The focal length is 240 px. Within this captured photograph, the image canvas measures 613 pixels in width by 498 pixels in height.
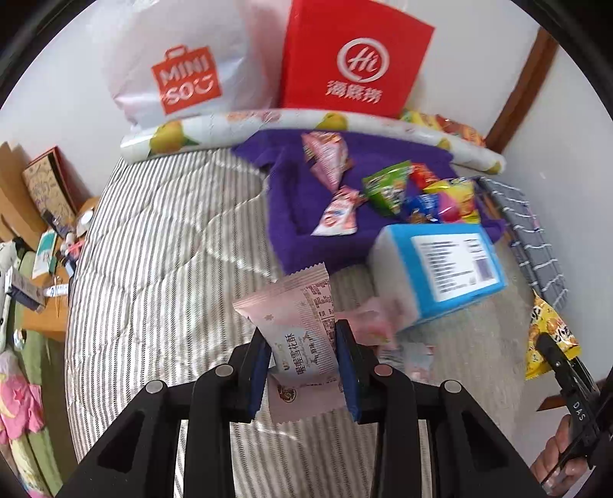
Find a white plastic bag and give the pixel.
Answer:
[180, 73]

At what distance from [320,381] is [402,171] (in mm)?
261

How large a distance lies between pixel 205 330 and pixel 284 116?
0.295 metres

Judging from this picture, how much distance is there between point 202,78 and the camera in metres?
0.223

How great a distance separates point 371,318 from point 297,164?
223 millimetres

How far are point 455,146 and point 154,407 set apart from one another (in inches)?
22.63

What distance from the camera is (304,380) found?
0.326ft

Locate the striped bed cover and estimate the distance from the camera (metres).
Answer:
(161,268), 0.209 metres

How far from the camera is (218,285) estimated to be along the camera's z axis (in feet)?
0.692

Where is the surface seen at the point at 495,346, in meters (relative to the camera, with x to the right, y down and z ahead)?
(0.253, 0.105, 0.216)

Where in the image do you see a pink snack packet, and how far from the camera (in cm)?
(297,337), 10.2 cm

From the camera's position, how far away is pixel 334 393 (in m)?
0.101

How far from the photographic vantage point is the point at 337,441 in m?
0.155

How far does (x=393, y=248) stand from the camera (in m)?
0.191

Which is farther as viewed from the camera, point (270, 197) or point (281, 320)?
point (270, 197)

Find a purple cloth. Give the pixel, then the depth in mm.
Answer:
[330,241], 205 mm

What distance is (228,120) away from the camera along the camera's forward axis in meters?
0.272

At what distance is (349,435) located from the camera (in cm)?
15.9

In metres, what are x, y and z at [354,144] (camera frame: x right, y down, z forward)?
(0.082, -0.193, 0.333)

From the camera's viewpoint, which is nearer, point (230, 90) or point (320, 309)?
point (320, 309)

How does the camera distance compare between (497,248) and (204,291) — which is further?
(497,248)
